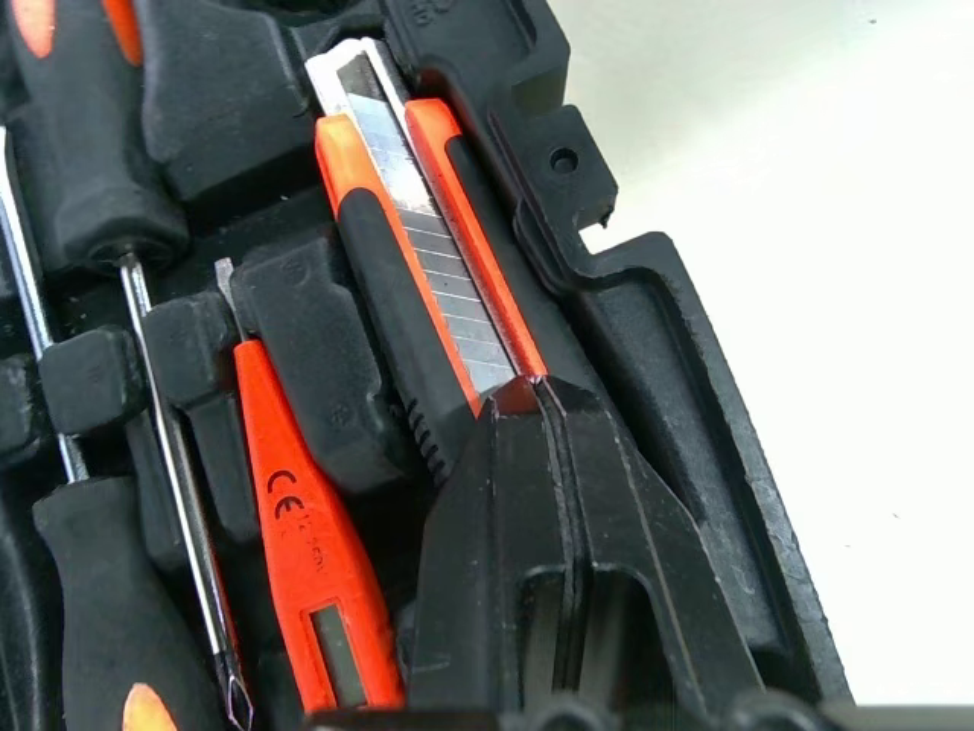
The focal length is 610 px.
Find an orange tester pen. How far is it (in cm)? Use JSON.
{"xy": [299, 562], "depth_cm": 9.6}
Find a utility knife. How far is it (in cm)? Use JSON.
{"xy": [410, 259], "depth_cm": 10.6}
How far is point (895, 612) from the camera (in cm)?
10.1
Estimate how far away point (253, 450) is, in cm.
10.2
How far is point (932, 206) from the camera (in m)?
0.112
